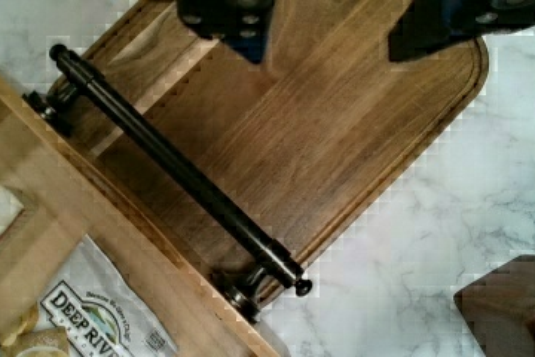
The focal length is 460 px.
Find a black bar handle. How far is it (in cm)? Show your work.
Location: (271, 255)
Edges: (54, 46), (308, 290)
Span in pixels = √((308 - 54)² + (290 - 46)²) = 352 px
Physical span ≈ 30.0 cm
Distance = focal length × physical span / span in pixels = 460 × 30.0 / 352 = 39.2 cm
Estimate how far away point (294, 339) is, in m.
0.440
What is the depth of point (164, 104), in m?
0.459
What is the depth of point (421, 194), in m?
0.453
